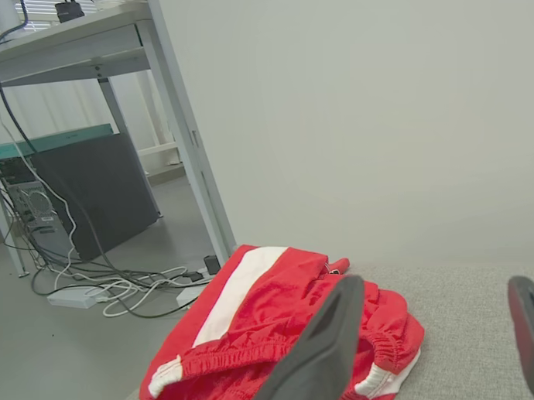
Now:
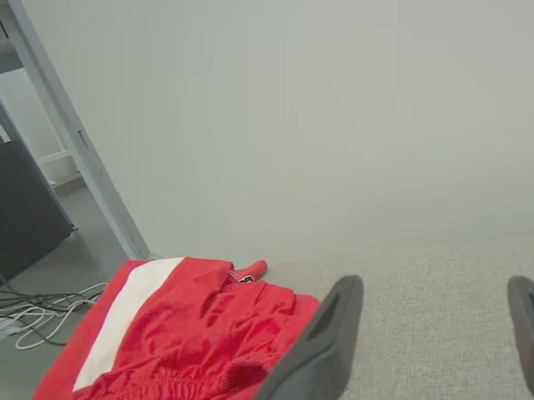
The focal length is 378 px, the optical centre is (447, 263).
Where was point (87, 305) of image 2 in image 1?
[168, 284]
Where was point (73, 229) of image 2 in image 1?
[159, 216]
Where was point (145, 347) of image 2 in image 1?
[257, 316]
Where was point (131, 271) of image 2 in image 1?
[245, 253]
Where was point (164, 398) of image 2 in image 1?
[277, 357]
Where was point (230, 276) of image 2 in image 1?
[324, 267]
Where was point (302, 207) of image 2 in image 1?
[375, 217]
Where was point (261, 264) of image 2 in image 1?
[345, 261]
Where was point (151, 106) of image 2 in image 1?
[259, 115]
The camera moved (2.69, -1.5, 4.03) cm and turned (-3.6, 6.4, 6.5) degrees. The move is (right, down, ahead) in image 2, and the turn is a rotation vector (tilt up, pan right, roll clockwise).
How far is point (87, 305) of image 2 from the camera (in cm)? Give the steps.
Match in image 1: (168, 284)
Lens distortion: too large to triangulate
Estimated depth ≈ 111.1 cm
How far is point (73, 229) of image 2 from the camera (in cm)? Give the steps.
Match in image 1: (159, 216)
Lens distortion: too large to triangulate
Estimated depth ≈ 167.3 cm
